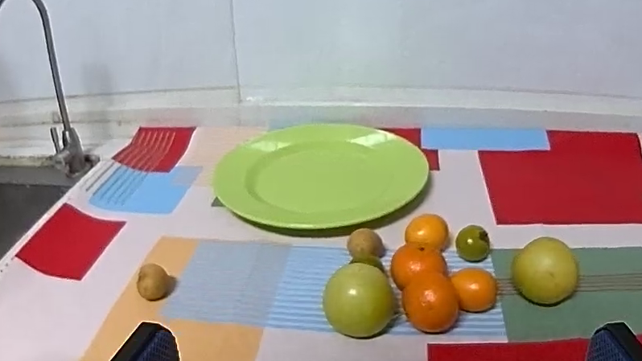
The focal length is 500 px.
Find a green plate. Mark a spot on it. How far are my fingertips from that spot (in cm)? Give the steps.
Where the fingertips would meet: pixel (386, 313), depth ≈ 12.9 cm
Green plate: pixel (306, 178), depth ≈ 51.2 cm
Forward = object depth − fingertip depth = 51.2 − 12.9 = 38.3 cm
Right of the fingertips ≈ -8.1 cm
Down from the fingertips ≈ -3.6 cm
Straight-line distance = √(forward² + right² + down²) = √(38.3² + (-8.1)² + (-3.6)²) = 39.3 cm
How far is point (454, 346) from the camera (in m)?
0.32
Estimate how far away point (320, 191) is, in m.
0.49
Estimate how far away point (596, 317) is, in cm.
33.4
